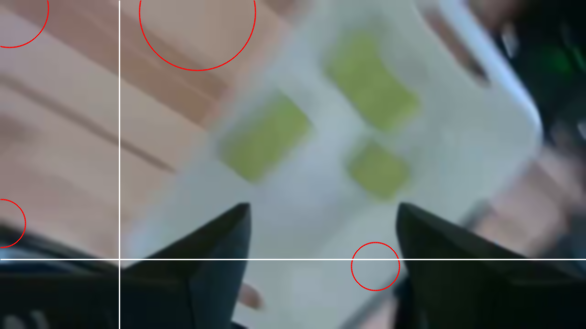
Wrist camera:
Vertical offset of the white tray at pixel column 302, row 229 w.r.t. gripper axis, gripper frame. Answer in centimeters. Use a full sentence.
The white tray at pixel column 302, row 229 is 8.0 centimetres down.

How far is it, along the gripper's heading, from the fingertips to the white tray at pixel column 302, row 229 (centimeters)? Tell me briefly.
About 11.7 centimetres, forward only.

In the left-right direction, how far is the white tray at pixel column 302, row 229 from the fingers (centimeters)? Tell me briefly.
Just about 0.7 centimetres to the left.

